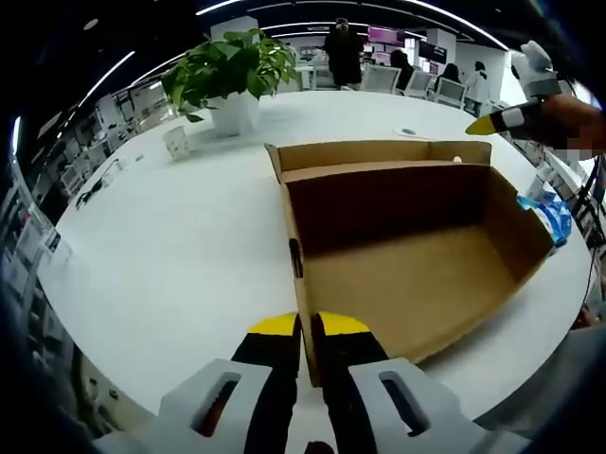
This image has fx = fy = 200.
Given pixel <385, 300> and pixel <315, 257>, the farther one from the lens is pixel <315, 257>.
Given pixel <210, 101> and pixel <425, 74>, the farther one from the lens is pixel <425, 74>.
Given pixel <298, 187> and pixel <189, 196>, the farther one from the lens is pixel <189, 196>.
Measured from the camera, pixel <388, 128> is forty-seven centimetres away.
